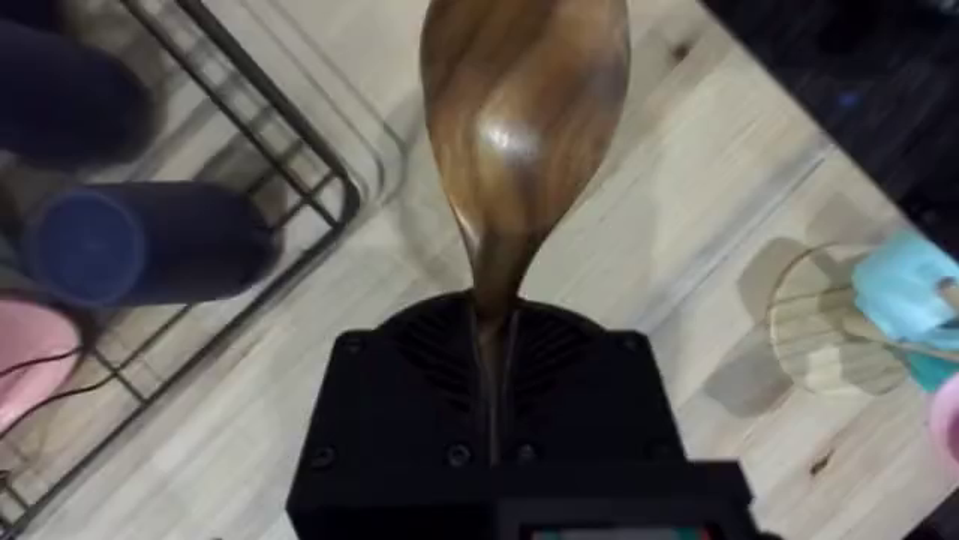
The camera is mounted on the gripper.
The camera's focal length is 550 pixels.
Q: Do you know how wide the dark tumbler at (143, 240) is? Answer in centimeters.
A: 5.6
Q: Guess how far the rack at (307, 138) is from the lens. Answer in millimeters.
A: 256
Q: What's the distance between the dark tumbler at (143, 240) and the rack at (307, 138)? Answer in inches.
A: 3.2
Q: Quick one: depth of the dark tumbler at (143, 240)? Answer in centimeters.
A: 23.1
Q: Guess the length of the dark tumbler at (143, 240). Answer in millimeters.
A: 121
